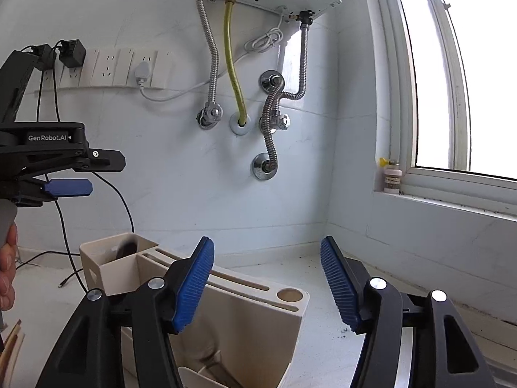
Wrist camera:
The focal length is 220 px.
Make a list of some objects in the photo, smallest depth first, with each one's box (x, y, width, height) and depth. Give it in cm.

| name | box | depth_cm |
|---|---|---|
| white wall socket | [91, 48, 29, 39] | 32.3 |
| white power plug | [134, 61, 18, 28] | 34.8 |
| white wall socket | [126, 49, 31, 39] | 35.2 |
| metal valve | [197, 102, 26, 28] | 40.4 |
| metal valve | [270, 111, 21, 20] | 43.8 |
| small white bottle | [384, 161, 18, 33] | 46.0 |

